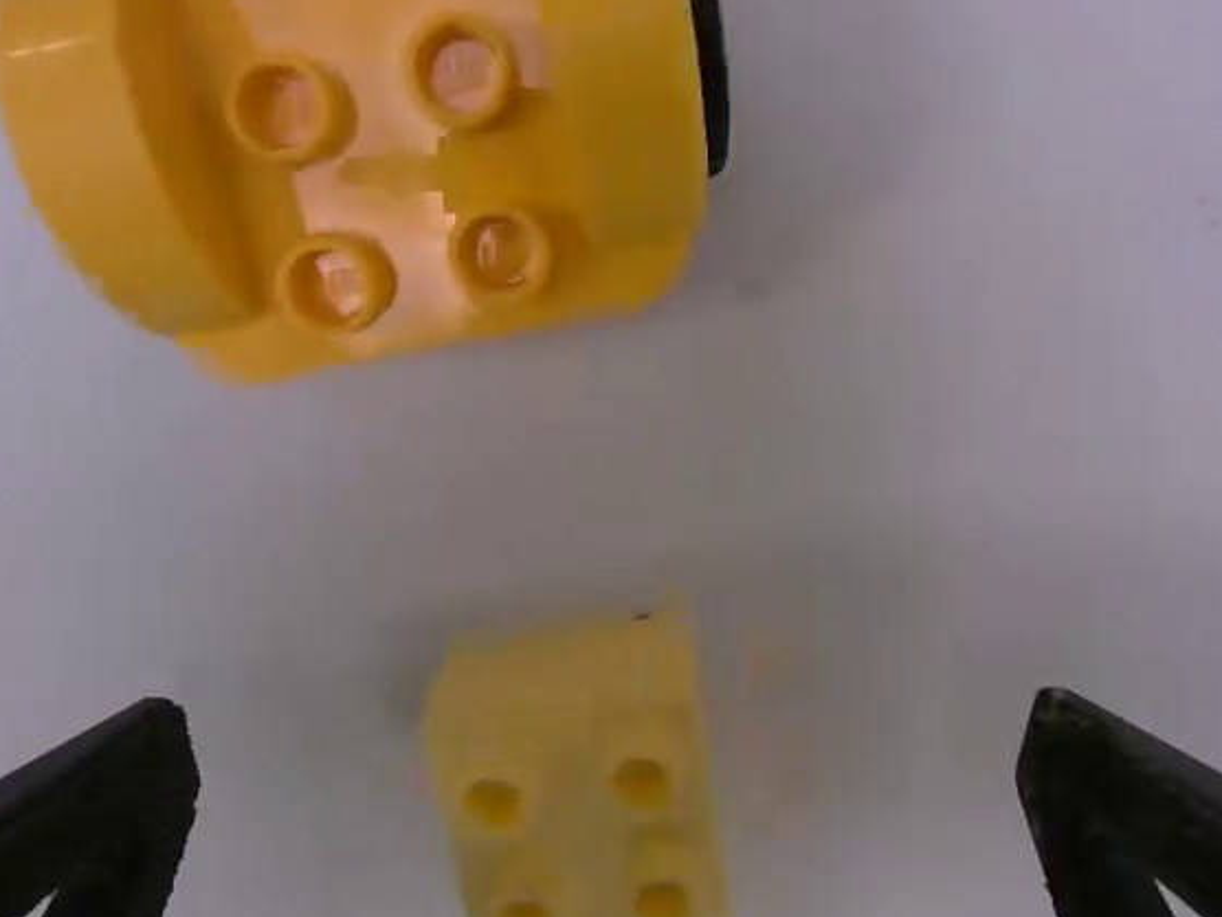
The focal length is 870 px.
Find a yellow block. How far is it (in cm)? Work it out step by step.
Location: (563, 735)
Edge pixels: (442, 806), (706, 774)
Span in pixels = √((706 − 442)² + (806 − 774)²) = 266 px
Actual span ≈ 3.0 cm
Distance = focal length × actual span ÷ span in pixels = 870 × 3.0 ÷ 266 = 9.8 cm
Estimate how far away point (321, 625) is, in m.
0.116
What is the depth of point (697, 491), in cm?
11.0
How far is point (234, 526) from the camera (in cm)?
11.2
